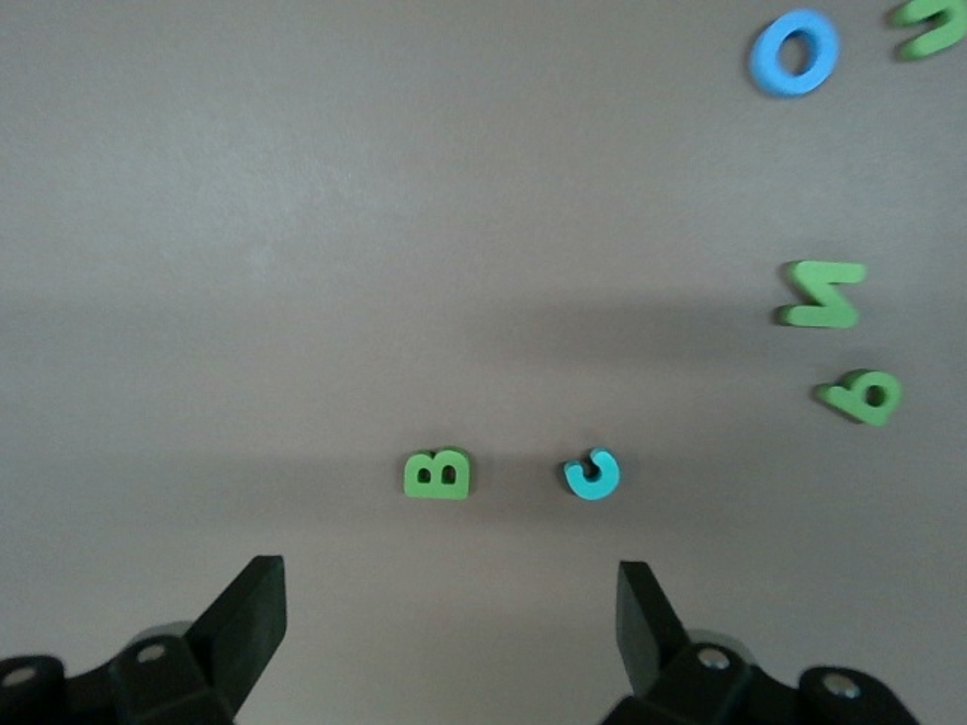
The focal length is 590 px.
TCP to the green zigzag letter located at x=928, y=41 along tool axis:
10.2 cm.
the green foam letter located at x=868, y=396 fingertip range:
23.5 cm.
horizontal and vertical end effector correction for the green zigzag letter located at x=928, y=41:
Right 19.8 cm, up 19.4 cm.
